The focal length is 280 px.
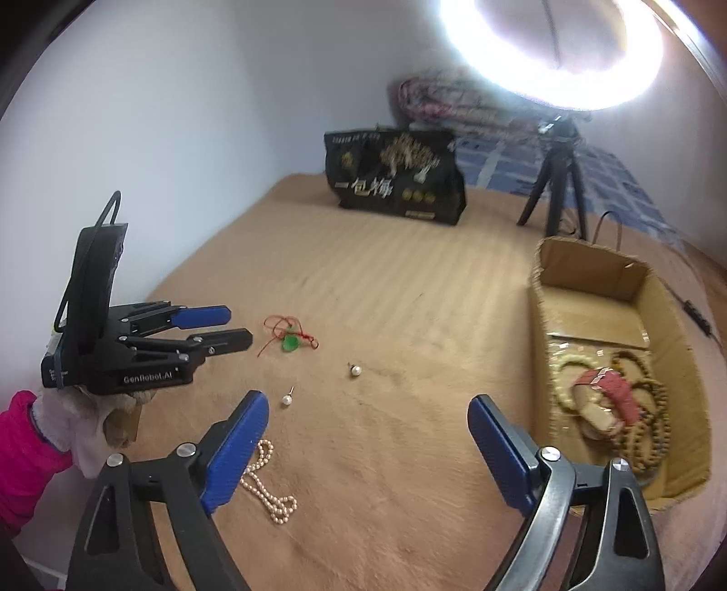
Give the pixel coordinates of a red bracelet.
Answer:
(608,391)

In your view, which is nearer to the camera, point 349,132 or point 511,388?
point 511,388

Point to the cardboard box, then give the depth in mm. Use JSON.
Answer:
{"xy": [590, 281], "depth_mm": 247}

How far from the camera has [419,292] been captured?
12.22 inches

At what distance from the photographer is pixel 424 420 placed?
0.21 metres

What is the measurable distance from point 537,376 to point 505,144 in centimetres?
94.1

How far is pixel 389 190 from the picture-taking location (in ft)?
1.38

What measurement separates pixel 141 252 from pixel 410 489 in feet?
1.90

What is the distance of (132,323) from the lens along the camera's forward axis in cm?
17.5

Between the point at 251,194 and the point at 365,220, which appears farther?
the point at 251,194

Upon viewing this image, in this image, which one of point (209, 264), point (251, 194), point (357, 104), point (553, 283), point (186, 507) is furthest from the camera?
point (357, 104)

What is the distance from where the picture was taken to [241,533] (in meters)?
0.16

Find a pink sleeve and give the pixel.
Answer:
[27,454]

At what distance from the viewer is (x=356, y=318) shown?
300 mm

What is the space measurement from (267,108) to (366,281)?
551mm

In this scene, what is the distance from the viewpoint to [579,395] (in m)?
0.16

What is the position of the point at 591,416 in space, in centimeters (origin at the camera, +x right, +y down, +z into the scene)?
(17.7, 7.8, 15.5)

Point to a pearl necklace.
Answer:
(267, 491)

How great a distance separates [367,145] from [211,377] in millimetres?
399

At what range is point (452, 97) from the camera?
77.8 cm

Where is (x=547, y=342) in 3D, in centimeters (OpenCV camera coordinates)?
(12.8, 1.8, 16.6)
